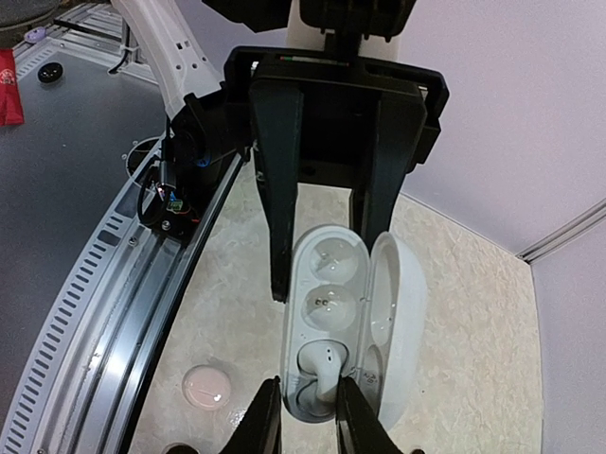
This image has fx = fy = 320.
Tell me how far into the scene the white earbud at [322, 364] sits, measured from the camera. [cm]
9.0

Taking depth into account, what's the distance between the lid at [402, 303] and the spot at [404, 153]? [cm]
5.8

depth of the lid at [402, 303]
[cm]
7.8

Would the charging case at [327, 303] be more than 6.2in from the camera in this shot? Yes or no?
no

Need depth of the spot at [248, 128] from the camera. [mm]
155

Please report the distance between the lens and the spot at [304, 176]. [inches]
6.6

